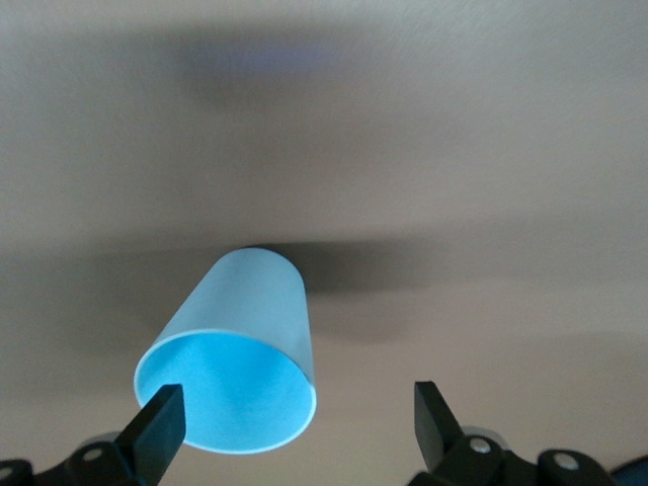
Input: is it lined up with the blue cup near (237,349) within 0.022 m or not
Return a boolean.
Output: false
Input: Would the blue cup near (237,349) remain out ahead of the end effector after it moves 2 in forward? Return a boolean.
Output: true
